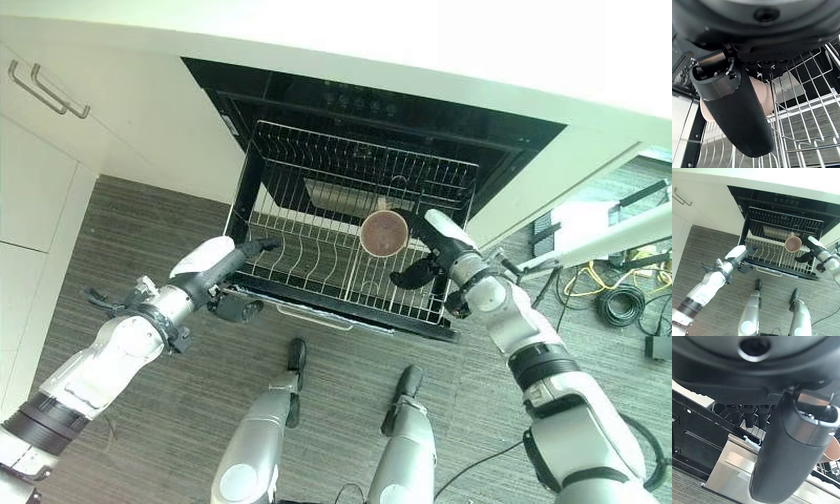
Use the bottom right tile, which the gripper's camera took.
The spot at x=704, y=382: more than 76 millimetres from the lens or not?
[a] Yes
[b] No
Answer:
b
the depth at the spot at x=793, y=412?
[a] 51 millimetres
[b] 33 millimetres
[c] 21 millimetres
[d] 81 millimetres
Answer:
a
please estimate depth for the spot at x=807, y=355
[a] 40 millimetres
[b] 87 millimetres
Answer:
a
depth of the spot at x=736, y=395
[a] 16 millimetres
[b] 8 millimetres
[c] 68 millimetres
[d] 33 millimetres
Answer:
c
